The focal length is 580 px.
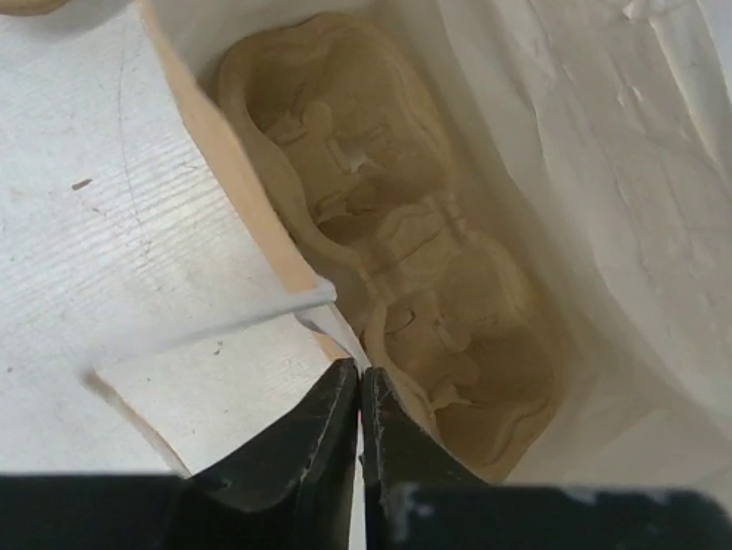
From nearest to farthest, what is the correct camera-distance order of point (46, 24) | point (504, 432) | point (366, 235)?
point (504, 432)
point (366, 235)
point (46, 24)

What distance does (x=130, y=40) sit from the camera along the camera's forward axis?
0.36m

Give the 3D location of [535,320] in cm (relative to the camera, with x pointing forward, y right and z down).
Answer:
(26.4, 7.8, 2.1)

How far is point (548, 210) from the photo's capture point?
0.24 metres

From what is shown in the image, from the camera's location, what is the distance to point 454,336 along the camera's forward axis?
285mm

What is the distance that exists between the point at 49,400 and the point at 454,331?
26.5 cm

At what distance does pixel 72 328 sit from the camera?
1.204 ft

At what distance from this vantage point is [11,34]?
13.61 inches

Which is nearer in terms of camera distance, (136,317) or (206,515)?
(206,515)

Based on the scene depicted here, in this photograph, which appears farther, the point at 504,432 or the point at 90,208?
the point at 90,208

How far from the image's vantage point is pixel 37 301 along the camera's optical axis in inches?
14.24

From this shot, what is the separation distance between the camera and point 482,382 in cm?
28.4

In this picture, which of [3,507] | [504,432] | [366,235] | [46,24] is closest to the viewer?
[3,507]

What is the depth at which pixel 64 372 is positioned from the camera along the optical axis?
14.51 inches

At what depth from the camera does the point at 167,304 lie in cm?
37.6

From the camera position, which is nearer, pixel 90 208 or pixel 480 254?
pixel 480 254

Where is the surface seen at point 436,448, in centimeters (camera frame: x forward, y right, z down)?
(8.8, 1.1, 2.7)

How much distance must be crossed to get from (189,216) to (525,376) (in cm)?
23.0

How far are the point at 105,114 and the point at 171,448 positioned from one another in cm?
21.7

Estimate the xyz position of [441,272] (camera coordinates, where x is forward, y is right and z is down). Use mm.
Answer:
(283, 37, -1)

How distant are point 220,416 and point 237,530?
0.37m

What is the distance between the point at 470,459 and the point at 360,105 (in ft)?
0.59

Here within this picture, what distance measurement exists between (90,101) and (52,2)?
63 millimetres
